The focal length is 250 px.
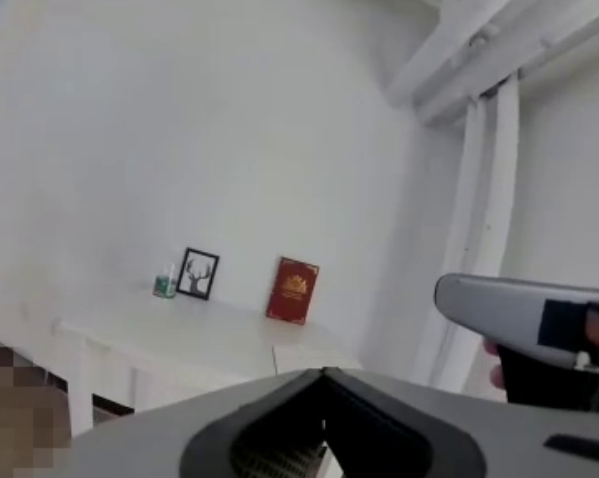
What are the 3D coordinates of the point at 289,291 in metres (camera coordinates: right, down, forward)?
(-0.044, 0.228, 1.079)

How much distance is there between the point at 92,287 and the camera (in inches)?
39.20

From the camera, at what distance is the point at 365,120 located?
1.21m

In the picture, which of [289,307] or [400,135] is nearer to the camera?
[289,307]

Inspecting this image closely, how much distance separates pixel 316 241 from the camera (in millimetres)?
1143

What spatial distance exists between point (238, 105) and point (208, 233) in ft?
2.07

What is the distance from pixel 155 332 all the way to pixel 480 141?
4.364 feet

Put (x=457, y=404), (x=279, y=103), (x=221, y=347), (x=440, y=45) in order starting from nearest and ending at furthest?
1. (x=457, y=404)
2. (x=221, y=347)
3. (x=440, y=45)
4. (x=279, y=103)

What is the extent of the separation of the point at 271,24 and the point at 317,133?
74.8 cm

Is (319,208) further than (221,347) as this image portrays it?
Yes

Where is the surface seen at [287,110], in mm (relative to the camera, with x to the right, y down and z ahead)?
(-62, -631, 1152)

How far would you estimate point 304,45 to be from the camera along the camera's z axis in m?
1.18

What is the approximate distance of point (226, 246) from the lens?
3.578 ft

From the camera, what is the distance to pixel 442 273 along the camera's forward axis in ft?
3.02

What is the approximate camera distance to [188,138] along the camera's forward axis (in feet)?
3.56

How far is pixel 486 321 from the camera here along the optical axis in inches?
3.79

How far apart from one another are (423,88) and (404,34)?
50.3 centimetres

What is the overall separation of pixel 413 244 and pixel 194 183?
1.10m

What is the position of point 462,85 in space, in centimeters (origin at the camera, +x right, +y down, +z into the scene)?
(71.5, -69.2, 88.7)

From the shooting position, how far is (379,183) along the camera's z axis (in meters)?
1.20

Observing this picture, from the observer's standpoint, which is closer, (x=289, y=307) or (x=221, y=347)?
(x=221, y=347)

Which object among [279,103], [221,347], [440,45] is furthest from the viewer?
[279,103]

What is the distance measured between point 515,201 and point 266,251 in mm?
1118
